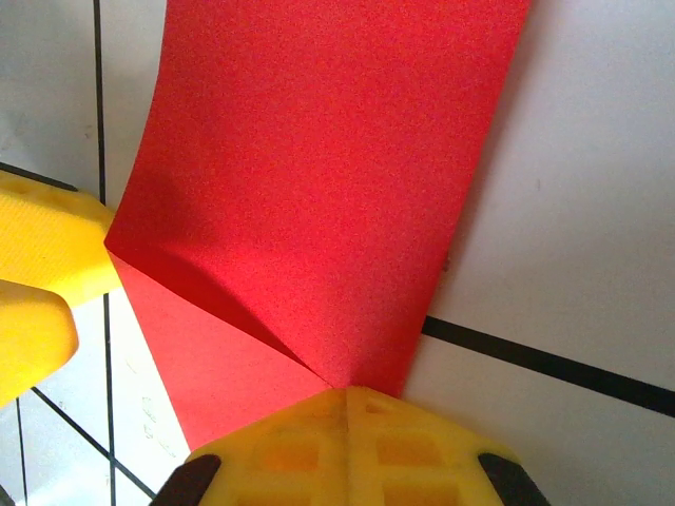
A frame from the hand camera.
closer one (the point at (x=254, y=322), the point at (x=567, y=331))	point at (x=567, y=331)
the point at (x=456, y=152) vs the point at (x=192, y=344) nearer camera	point at (x=456, y=152)
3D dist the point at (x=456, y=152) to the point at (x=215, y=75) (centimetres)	6.5
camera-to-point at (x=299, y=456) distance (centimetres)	7.1
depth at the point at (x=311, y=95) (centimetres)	8.8
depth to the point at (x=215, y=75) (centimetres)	10.4
